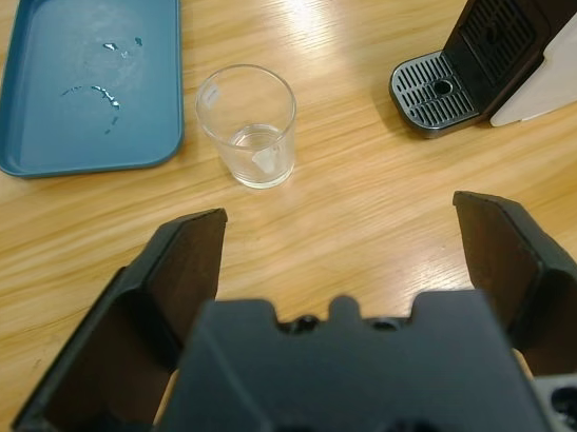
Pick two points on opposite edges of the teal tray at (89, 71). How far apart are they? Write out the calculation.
Real span ≈ 17.1 cm
Opposite edges: (3, 76), (181, 71)
Apparent span = √((181 − 3)² + (76 − 71)²) = 178 px
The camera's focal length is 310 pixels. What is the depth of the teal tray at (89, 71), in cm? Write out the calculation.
Distance = focal length × real span / apparent span = 310 × 17.1 / 178 = 29.8 cm
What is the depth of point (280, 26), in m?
0.35
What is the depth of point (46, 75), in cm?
30.4
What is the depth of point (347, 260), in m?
0.29
